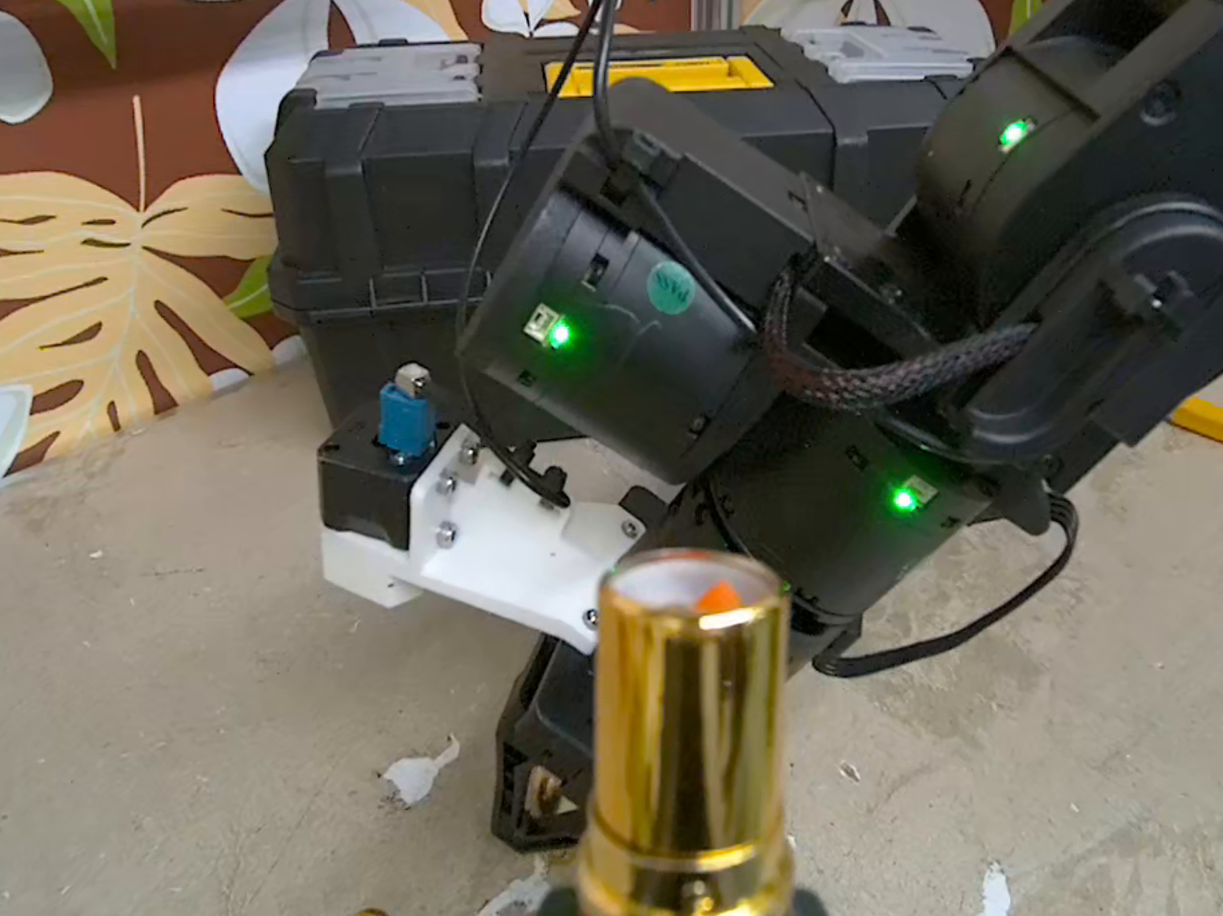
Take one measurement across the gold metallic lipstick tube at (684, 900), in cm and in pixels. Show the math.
Actual span ≈ 1.8 cm
Edges: (580, 900), (790, 900)
Span in the image = 790 − 580 = 210 px
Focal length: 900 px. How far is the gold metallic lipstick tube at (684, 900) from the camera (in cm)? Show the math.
Distance from the camera = focal length × actual span ÷ span in the image = 900 × 1.8 ÷ 210 = 7.7 cm
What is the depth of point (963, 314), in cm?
19.0
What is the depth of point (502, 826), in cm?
30.4
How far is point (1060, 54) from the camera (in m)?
0.19
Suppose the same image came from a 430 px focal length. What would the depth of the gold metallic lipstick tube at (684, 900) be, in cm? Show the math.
Distance from the camera = focal length × actual span ÷ span in the image = 430 × 1.8 ÷ 210 = 3.7 cm
